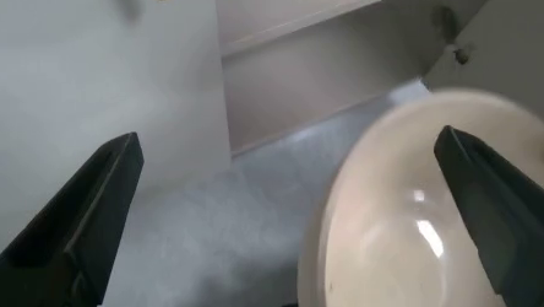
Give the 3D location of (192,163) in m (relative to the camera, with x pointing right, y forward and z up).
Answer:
(-0.112, 0.564, -0.015)

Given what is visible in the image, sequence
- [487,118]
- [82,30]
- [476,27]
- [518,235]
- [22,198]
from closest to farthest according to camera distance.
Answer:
1. [518,235]
2. [487,118]
3. [82,30]
4. [22,198]
5. [476,27]

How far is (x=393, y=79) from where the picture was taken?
711 mm

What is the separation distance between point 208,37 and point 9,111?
0.513ft

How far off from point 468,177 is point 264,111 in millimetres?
570

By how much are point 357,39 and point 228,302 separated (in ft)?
1.70

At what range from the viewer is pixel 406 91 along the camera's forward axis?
2.753ft

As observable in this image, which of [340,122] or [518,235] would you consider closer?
[518,235]

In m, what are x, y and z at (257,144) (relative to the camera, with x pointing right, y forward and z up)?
(-0.024, 0.660, 0.015)

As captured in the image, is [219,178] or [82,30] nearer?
[82,30]

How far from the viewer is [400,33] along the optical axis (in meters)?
0.73

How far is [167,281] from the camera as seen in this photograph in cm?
68.7

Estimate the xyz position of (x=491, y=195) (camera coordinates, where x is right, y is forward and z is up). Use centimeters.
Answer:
(5.5, 10.0, -1.1)

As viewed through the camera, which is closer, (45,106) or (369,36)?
(45,106)

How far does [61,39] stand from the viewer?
24.5 cm

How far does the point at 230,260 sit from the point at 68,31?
539 mm

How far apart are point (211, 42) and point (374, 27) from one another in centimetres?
49.5

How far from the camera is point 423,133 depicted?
0.591 feet

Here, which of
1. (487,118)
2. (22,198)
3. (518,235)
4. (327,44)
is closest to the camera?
(518,235)

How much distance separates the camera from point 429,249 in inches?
7.66

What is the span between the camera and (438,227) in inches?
7.64

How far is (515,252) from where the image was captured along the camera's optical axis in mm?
91
